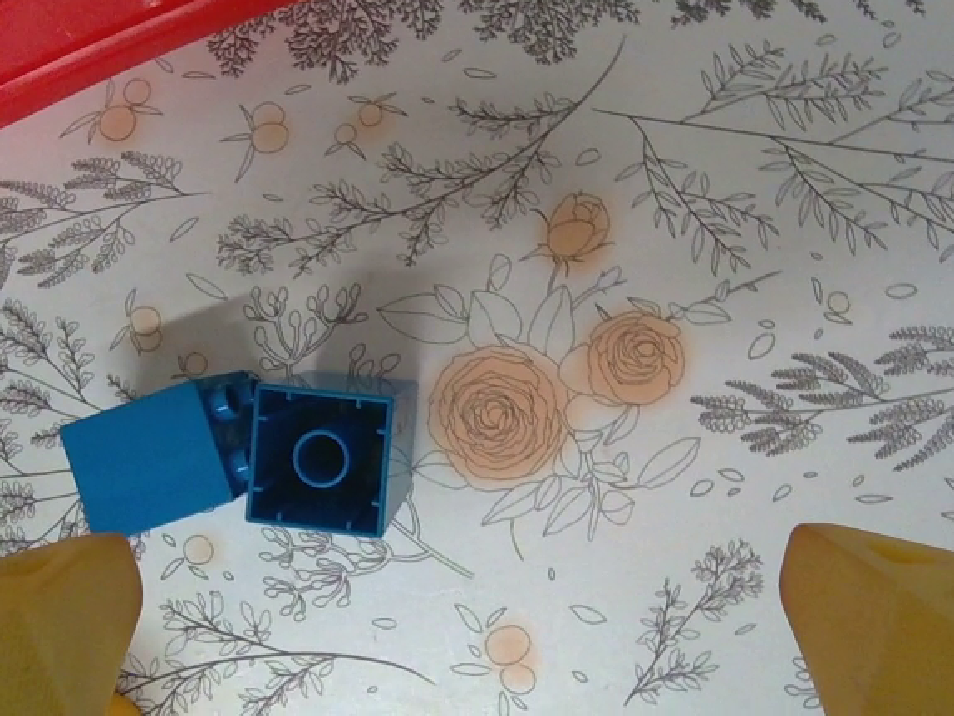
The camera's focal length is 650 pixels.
The sideways correction needed to align the end effector with the red tray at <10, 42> is 0.107 m to the left.
The lateral shift required before the jaws line up with the dark blue lego at <318, 449> is 0.032 m to the left.
Moving straight along its axis, the tool tip reaches the level of the dark blue lego at <318, 449> after 0.055 m.
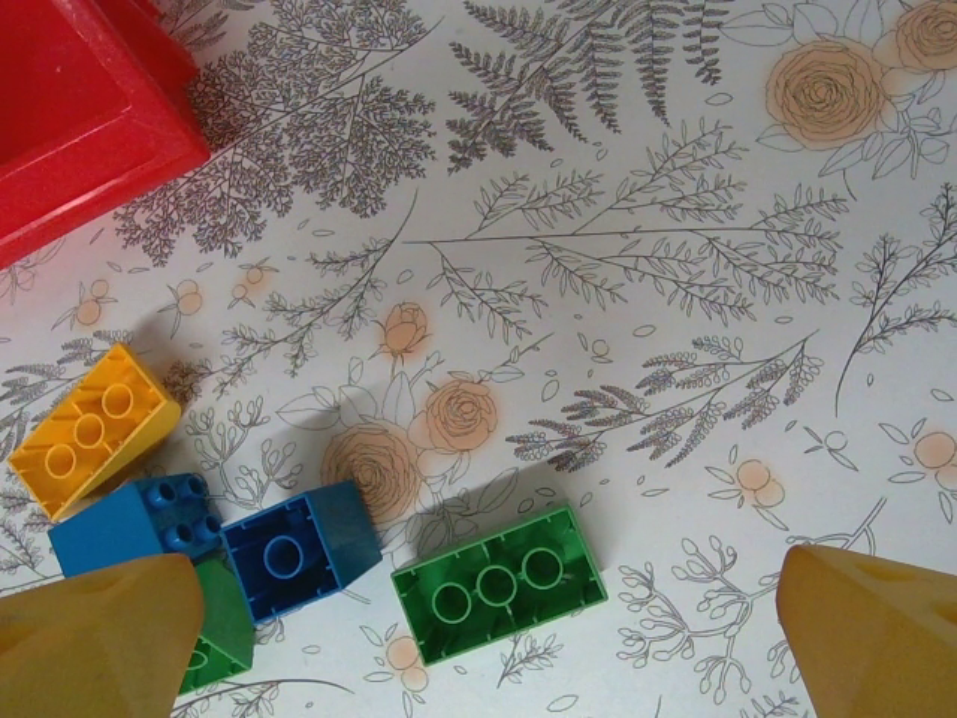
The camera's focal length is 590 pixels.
The sideways correction needed to align the end effector with the blue lego at <296, 552> is 0.061 m to the left.
Moving straight along its axis, the tool tip reaches the level of the three-stud green brick at <486, 590> after 0.071 m.
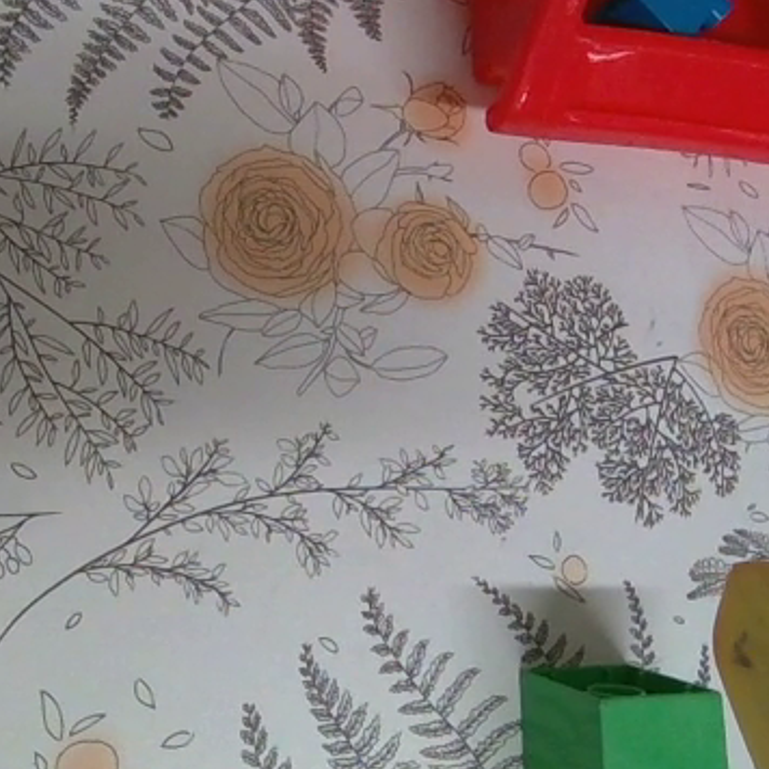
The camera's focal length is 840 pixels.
The sideways correction needed to align the end effector with the green lego is 0.071 m to the right.
Moving straight along its axis, the tool tip reaches the level of the green lego after 0.049 m.
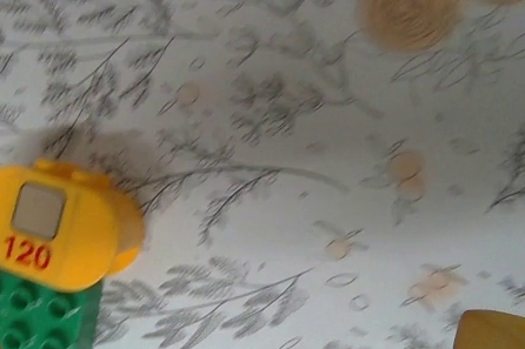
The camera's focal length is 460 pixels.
The sideways correction needed to align the end effector with the green lego is 0.071 m to the left.
Moving straight along its axis, the tool tip reaches the level of the green lego after 0.067 m.
